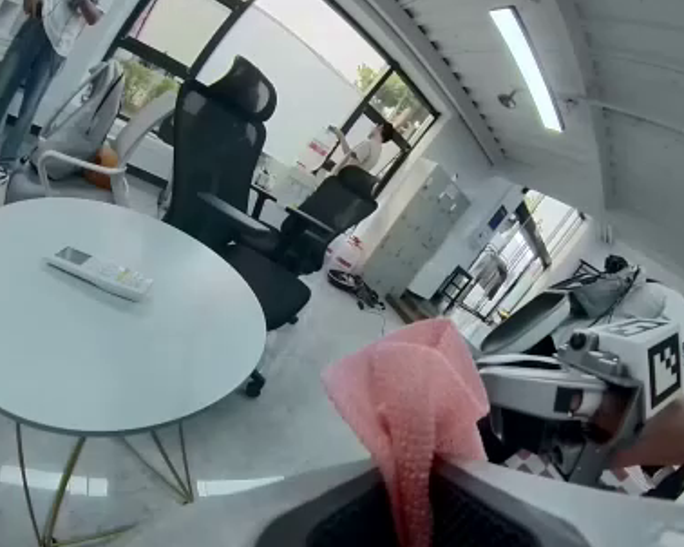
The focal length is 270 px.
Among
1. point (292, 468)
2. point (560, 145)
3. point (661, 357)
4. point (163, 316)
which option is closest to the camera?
point (661, 357)

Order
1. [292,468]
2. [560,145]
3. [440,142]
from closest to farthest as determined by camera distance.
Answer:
[292,468] → [560,145] → [440,142]

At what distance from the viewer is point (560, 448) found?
14.3 centimetres

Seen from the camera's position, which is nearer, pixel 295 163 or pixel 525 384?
pixel 525 384

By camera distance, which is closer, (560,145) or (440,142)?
(560,145)

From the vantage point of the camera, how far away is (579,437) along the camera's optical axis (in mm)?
136

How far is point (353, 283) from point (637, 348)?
3.044m

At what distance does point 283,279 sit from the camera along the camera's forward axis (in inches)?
46.02

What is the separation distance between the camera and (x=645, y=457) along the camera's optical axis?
106mm

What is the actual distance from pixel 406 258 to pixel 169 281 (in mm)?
3316

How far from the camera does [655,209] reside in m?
1.651

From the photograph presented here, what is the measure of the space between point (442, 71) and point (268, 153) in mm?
2189

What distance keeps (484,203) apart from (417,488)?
4.570 m

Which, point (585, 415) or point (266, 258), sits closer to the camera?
point (585, 415)

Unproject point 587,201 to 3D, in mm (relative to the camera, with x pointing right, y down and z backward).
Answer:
(2847, -1017, -2473)

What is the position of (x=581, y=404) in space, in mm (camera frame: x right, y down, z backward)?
(163, 88, -127)

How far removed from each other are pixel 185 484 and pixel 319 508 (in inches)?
38.29

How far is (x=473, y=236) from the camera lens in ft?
13.320

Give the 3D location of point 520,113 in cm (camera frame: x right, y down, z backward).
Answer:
(187.8, -193.3, -254.2)

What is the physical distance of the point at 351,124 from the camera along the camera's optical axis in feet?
10.493

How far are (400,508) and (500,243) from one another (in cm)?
489.2

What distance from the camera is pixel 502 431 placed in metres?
0.177

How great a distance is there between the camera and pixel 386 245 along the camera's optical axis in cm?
333.6
